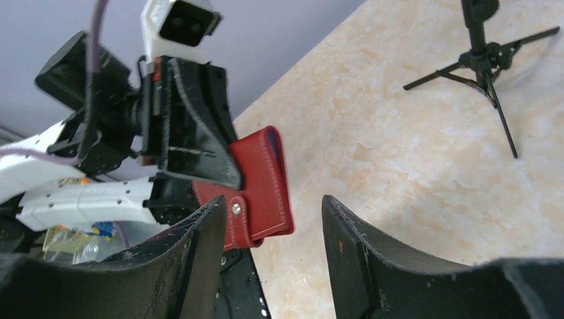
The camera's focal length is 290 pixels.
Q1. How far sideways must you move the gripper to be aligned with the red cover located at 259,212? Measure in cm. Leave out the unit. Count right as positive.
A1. -1.2

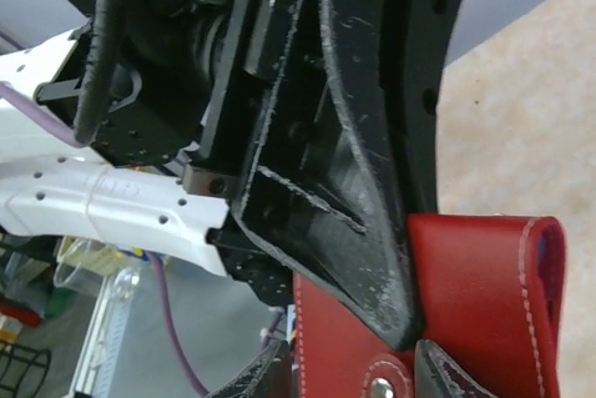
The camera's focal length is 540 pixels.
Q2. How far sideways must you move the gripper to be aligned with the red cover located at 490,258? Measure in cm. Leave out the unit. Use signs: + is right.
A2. 3.3

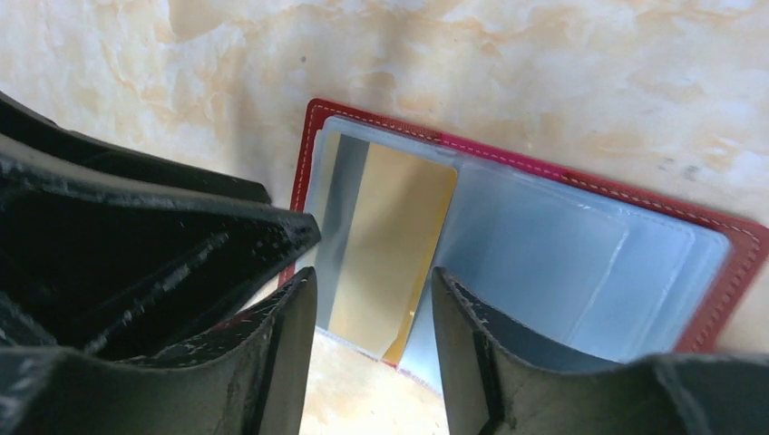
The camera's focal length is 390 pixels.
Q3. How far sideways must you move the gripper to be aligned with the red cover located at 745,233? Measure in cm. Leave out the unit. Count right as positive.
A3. 10.9

